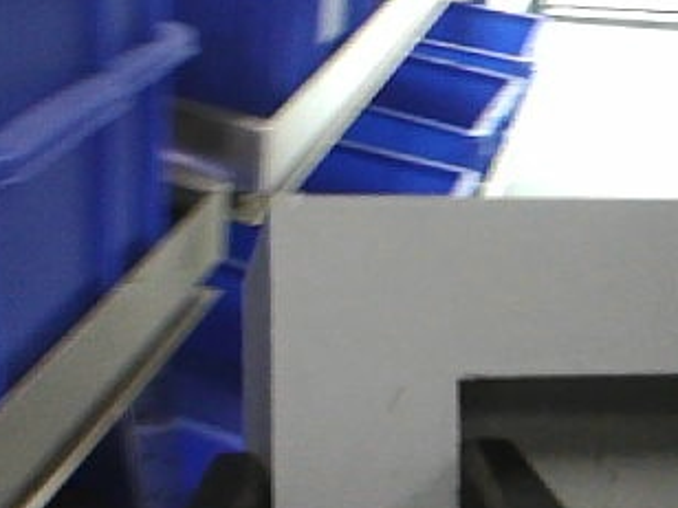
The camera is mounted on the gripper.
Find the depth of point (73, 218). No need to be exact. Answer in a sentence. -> The camera is separated from point (73, 218) by 63 cm.
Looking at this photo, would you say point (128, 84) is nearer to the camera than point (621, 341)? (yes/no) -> No
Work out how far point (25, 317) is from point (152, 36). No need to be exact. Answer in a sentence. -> The straight-line distance between point (25, 317) and point (152, 36) is 19 cm.
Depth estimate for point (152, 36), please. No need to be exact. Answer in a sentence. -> The range from the camera to point (152, 36) is 66 cm.
